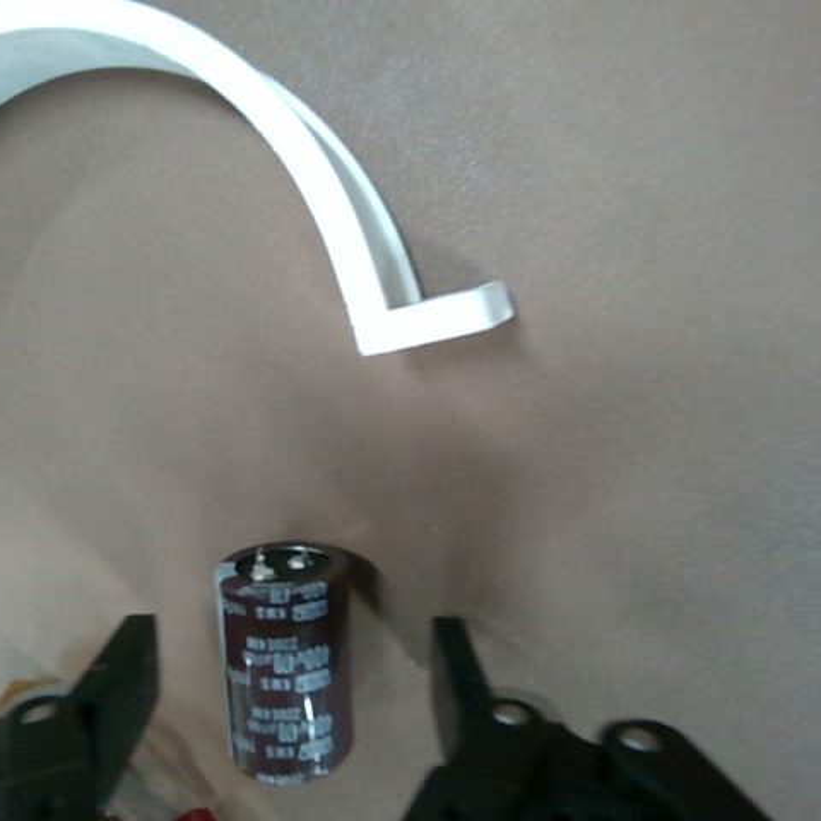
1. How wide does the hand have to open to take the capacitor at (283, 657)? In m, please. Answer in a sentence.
To grasp the capacitor at (283, 657), the gripper must open about 0.027m.
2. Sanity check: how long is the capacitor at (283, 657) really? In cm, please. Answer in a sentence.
The physical length of the capacitor at (283, 657) comes to roughly 5.2cm.
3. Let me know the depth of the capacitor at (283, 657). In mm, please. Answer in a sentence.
The capacitor at (283, 657) lies at roughly 140mm from the camera.
